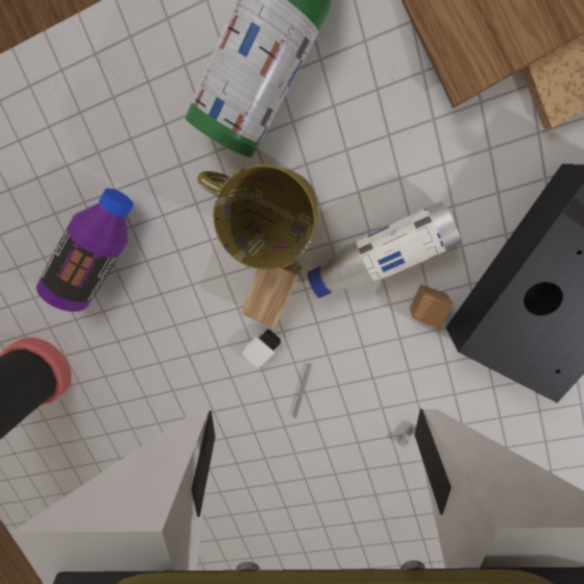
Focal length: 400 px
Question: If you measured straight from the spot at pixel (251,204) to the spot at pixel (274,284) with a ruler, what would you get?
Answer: 8.6 cm

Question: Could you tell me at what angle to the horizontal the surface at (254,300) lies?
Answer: 0 degrees

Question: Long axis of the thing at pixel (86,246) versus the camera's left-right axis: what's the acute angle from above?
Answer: 52 degrees

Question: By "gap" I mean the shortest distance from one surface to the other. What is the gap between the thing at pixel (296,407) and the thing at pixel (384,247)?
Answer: 9.2 cm

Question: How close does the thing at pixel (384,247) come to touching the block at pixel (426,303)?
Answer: 2.9 cm

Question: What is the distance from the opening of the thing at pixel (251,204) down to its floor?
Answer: 9.1 cm

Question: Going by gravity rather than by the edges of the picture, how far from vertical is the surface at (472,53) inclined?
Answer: 80 degrees

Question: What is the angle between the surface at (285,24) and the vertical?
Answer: 61 degrees

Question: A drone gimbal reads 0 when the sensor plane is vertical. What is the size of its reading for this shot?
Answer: 69 degrees

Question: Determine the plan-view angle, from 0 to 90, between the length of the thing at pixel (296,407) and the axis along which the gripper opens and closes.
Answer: 76 degrees

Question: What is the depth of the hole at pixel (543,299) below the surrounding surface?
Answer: 3.9 cm

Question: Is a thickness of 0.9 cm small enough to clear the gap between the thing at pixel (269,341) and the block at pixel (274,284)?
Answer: yep

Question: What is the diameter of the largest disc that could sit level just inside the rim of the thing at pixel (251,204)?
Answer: 8.2 cm

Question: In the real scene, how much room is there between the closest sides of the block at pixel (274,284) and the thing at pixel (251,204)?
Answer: 1.3 cm

